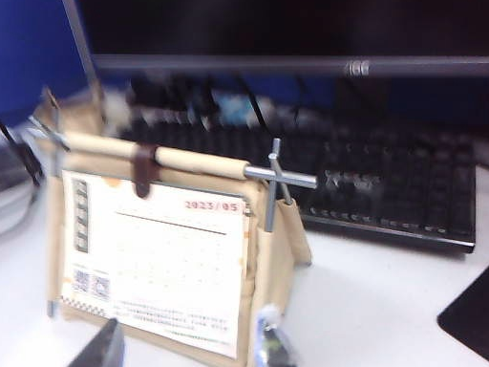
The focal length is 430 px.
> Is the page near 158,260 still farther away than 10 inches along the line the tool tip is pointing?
No
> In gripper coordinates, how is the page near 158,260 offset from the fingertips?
Shift 1.8 inches left, 6.0 inches down and 6.6 inches forward.
